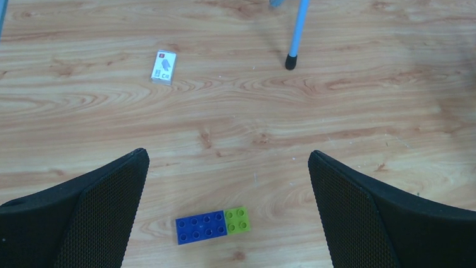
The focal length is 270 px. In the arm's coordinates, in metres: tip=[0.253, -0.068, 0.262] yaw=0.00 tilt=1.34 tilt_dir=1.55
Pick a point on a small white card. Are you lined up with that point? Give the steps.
Small white card: at (164, 67)
Going straight down, the gripper lands at: (210, 213)
Gap right in the picture: about -0.089 m
Gap up in the picture: about 0.226 m
Picture right, in the arm's axes = (cos(yaw), sin(yaw)) = (cos(0.00), sin(0.00)) = (1.000, 0.000)
Picture up, in the arm's axes = (-sin(yaw), cos(yaw)) = (0.000, 1.000)
Move = gap right * picture right + gap up * picture up = -0.089 * (1.000, 0.000) + 0.226 * (0.000, 1.000) = (-0.089, 0.226) m
New position = tip + move = (0.253, -0.068) + (-0.089, 0.226) = (0.164, 0.158) m
Distance to move = sqrt((-0.089)^2 + 0.226^2) = 0.243 m
Lined up (within 0.02 m)? 0.243 >= 0.02, so no
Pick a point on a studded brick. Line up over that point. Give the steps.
Studded brick: at (213, 225)
Going straight down, the gripper lands at: (210, 213)
Gap right in the picture: about 0.004 m
Gap up in the picture: about -0.015 m
Picture right, in the arm's axes = (cos(yaw), sin(yaw)) = (cos(0.00), sin(0.00)) = (1.000, 0.000)
Picture up, in the arm's axes = (-sin(yaw), cos(yaw)) = (0.000, 1.000)
Move = gap right * picture right + gap up * picture up = 0.004 * (1.000, 0.000) + (-0.015) * (0.000, 1.000) = (0.004, -0.015) m
New position = tip + move = (0.253, -0.068) + (0.004, -0.015) = (0.257, -0.083) m
Distance to move = sqrt(0.004^2 + (-0.015)^2) = 0.016 m
Already lined up (within 0.02 m)? 0.016 < 0.02, so yes
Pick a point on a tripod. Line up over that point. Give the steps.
Tripod: at (297, 28)
Going straight down, the gripper lands at: (210, 213)
Gap right in the picture: about 0.123 m
Gap up in the picture: about 0.281 m
Picture right, in the arm's axes = (cos(yaw), sin(yaw)) = (cos(0.00), sin(0.00)) = (1.000, 0.000)
Picture up, in the arm's axes = (-sin(yaw), cos(yaw)) = (0.000, 1.000)
Move = gap right * picture right + gap up * picture up = 0.123 * (1.000, 0.000) + 0.281 * (0.000, 1.000) = (0.123, 0.281) m
New position = tip + move = (0.253, -0.068) + (0.123, 0.281) = (0.376, 0.213) m
Distance to move = sqrt(0.123^2 + 0.281^2) = 0.307 m
Already lined up (within 0.02 m)? 0.307 >= 0.02, so no
